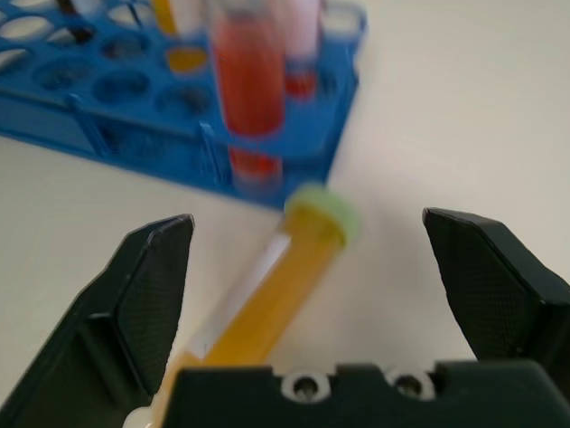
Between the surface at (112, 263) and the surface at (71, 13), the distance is 21.5 centimetres.
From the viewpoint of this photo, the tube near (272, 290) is 13.5 centimetres away.
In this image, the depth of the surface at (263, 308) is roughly 13.2 centimetres.
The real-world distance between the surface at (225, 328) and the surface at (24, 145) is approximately 18.1 centimetres.
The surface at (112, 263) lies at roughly 6.9 centimetres from the camera.
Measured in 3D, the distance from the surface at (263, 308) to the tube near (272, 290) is 0.7 centimetres.
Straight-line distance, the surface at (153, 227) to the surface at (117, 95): 12.7 centimetres.
